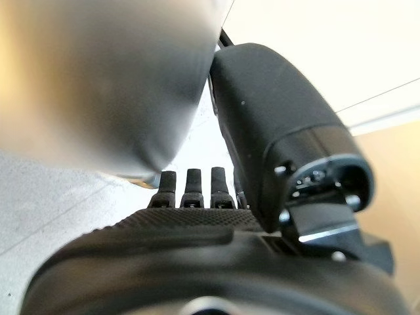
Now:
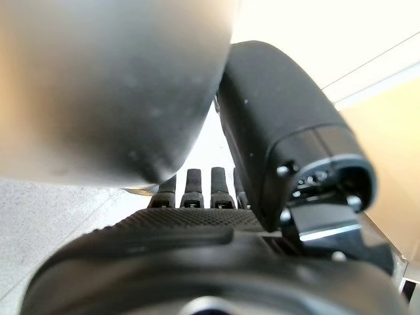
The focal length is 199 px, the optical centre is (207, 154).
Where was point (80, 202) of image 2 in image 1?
[81, 182]
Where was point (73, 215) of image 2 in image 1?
[73, 194]
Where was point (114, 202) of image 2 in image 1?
[113, 188]
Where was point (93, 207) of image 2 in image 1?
[93, 189]
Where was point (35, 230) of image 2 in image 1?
[35, 201]
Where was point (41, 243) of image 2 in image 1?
[38, 215]
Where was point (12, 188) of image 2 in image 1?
[21, 158]
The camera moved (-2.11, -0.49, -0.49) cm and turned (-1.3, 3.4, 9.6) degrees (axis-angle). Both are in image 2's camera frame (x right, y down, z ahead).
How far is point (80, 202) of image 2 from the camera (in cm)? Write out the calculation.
In image 1: (81, 182)
Lens distortion: small
With the camera's turn undone = (81, 182) rotated by (1.3, -3.4, -9.6) degrees = (71, 201)
Shift in x = 71 - 80 = -9 px, too small to triangulate
Depth by eye ≈ 56.3 cm
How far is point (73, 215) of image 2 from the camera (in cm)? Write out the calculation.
In image 1: (73, 194)
Lens distortion: small
With the camera's turn undone = (73, 194) rotated by (1.3, -3.4, -9.6) degrees = (65, 214)
Shift in x = 65 - 73 = -8 px, too small to triangulate
Depth by eye ≈ 55.3 cm
